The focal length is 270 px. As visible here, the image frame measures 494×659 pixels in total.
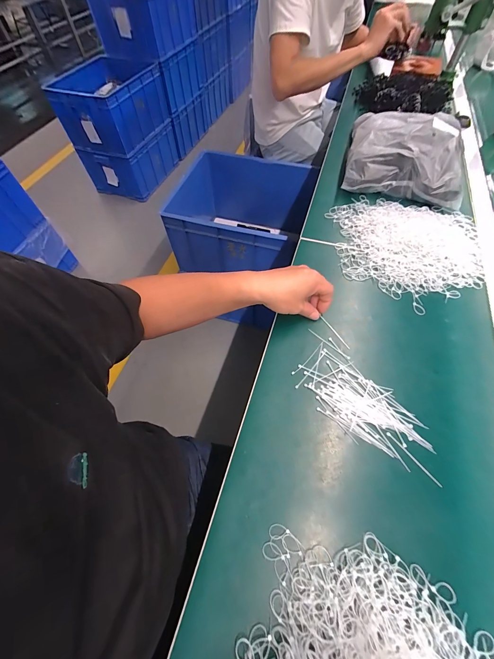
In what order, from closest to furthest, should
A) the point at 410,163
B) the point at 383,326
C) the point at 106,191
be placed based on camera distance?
the point at 383,326
the point at 410,163
the point at 106,191

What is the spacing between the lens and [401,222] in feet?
1.778

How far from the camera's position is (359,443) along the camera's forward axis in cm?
34.8

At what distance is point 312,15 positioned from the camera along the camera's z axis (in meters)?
0.781

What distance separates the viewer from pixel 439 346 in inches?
16.24

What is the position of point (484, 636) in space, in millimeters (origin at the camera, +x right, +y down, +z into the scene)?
(226, 293, 253)

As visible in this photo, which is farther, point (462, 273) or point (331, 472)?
point (462, 273)

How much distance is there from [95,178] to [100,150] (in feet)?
0.811

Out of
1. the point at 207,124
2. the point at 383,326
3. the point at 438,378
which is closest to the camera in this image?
the point at 438,378

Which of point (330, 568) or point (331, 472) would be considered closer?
point (330, 568)

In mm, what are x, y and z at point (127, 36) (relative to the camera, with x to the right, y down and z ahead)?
(-700, -1718, 1558)

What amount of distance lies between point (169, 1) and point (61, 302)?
233.2 cm

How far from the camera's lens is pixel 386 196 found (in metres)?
0.608

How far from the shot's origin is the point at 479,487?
313 millimetres

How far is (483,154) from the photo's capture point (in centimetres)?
76.1

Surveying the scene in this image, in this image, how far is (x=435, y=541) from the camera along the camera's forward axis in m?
0.296

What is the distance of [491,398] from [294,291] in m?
0.309

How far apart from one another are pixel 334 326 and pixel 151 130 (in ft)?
6.451

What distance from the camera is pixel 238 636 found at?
0.854 ft

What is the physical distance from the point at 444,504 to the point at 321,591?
17.1 centimetres

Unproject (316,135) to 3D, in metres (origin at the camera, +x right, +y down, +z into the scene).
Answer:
(0.274, -0.765, 1.050)

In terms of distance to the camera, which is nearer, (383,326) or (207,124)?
(383,326)

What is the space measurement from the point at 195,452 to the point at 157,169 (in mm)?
2017
